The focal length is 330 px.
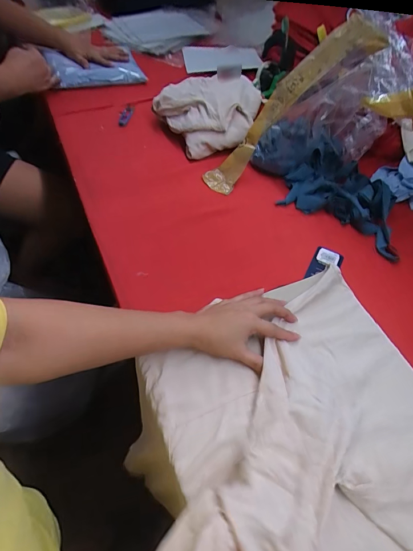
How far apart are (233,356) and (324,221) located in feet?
1.126

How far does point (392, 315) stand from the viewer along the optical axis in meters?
0.508

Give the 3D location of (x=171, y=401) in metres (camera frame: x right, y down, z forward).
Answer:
(-0.042, 0.154, 0.398)

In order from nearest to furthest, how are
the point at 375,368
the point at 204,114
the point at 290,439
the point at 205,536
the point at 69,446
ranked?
the point at 205,536 → the point at 290,439 → the point at 375,368 → the point at 204,114 → the point at 69,446

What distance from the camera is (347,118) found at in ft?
2.219

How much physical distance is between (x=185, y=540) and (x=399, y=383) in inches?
12.54

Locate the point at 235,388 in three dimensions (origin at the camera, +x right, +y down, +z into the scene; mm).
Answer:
(38, 145, 417)

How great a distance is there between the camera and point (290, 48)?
83.4cm

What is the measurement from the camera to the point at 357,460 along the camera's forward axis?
36.5cm

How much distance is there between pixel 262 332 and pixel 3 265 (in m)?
0.631

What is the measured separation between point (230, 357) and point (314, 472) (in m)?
0.155

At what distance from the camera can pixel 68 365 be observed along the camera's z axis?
332 mm

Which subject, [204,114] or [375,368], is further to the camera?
[204,114]

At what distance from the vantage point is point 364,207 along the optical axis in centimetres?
61.4

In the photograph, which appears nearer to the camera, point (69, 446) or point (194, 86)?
point (194, 86)

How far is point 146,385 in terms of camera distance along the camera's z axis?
1.375 feet

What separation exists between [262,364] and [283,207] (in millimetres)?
342

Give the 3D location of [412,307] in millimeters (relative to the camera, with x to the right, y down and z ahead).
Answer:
(327, 51, 518)

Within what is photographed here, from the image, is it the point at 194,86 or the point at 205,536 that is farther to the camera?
the point at 194,86

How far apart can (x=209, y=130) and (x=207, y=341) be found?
481 millimetres

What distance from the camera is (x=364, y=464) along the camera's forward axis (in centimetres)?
36.3

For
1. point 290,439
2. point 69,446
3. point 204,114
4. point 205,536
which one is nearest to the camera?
point 205,536

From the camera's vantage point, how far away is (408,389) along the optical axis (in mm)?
424
